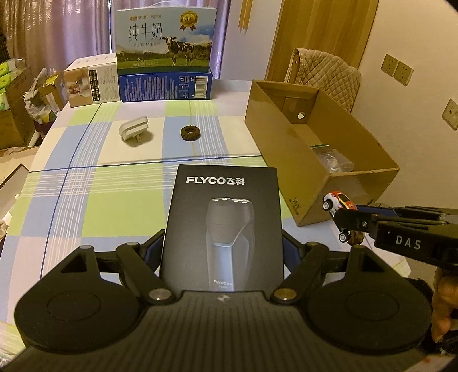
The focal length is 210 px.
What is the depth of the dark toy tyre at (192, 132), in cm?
50.8
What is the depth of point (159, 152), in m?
0.451
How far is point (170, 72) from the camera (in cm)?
54.7
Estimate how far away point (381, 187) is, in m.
0.342
